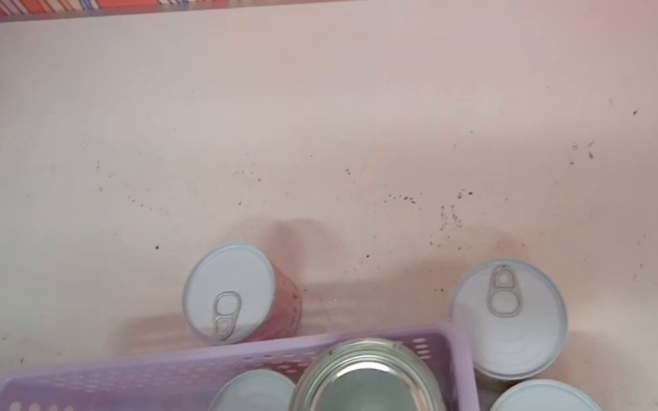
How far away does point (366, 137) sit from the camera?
445 millimetres

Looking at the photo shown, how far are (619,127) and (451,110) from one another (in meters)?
0.149

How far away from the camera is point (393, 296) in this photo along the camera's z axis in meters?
0.365

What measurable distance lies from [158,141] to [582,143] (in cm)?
43.1

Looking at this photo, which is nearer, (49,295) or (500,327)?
(500,327)

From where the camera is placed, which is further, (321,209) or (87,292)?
(87,292)

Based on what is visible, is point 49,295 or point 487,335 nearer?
point 487,335

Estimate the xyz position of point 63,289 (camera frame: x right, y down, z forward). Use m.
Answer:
(-0.260, 0.081, 0.466)

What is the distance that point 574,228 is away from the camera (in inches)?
13.62

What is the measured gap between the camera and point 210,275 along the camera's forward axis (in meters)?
0.355

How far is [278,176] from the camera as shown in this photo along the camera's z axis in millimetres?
454

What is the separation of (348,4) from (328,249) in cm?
28.3

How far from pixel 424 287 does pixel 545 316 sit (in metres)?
0.110

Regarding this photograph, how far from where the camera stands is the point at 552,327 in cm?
26.3

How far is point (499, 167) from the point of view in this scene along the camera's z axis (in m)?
0.390

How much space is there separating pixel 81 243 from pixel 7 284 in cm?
8.6

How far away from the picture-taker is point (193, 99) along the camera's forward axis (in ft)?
1.757

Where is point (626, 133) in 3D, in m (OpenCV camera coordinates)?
(0.259, -0.058, 0.370)

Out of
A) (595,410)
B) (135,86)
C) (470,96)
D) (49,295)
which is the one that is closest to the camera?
(595,410)

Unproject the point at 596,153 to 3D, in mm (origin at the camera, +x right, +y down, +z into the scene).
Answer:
(232, -41, 370)

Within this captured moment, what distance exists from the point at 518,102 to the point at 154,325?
388mm

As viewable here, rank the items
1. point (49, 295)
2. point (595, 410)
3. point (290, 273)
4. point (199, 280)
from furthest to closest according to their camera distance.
point (49, 295) → point (290, 273) → point (199, 280) → point (595, 410)

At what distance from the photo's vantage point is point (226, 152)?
0.487 m
